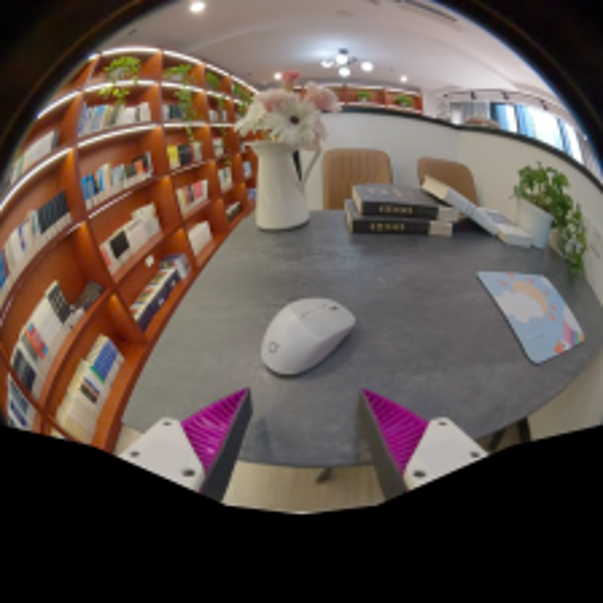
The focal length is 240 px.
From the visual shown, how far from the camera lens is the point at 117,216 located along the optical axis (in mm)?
1161

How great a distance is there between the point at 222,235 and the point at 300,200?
2.12 metres

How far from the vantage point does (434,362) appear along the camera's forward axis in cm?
21.1

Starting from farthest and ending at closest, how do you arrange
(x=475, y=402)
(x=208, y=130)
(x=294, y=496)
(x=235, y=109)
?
(x=235, y=109), (x=208, y=130), (x=294, y=496), (x=475, y=402)

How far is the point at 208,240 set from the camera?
2258 millimetres

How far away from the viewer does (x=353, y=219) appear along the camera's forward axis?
44.9 centimetres

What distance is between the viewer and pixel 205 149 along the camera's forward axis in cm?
186.7

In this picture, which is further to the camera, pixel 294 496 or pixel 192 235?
pixel 192 235

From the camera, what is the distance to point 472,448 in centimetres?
6.1

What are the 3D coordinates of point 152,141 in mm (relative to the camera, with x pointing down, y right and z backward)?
(-1169, -1101, -1127)

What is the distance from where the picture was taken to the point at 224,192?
243.1 centimetres

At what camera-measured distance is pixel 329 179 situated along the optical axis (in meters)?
1.20

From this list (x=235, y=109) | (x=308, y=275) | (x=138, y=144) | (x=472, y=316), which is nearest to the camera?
(x=472, y=316)

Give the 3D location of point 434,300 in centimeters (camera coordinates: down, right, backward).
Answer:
(-0.1, 17.9, -28.3)

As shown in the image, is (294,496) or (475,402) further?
(294,496)

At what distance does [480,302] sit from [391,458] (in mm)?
300

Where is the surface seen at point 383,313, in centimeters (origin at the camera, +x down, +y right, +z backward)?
(1.5, 9.9, -27.5)

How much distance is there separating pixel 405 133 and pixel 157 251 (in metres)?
2.03

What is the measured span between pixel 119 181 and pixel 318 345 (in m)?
1.63

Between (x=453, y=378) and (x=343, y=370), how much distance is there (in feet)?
0.38

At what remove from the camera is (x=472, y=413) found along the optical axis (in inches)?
6.14

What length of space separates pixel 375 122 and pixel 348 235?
120.9 cm

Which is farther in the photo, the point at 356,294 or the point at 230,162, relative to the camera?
the point at 230,162
